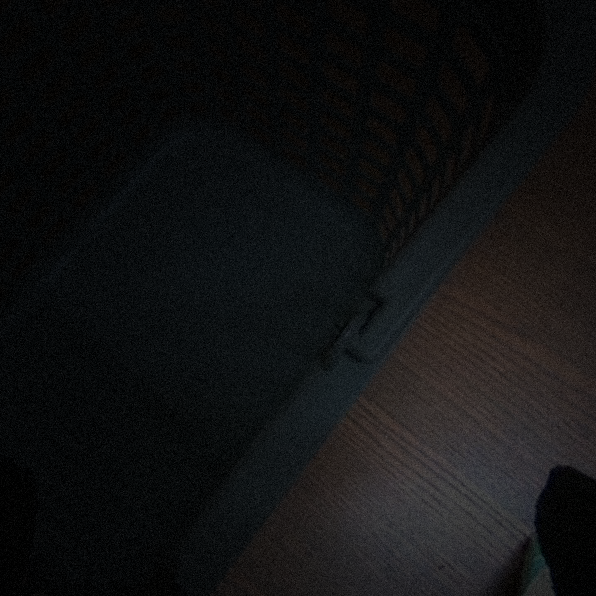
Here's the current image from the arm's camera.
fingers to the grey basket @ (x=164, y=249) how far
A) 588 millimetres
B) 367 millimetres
B
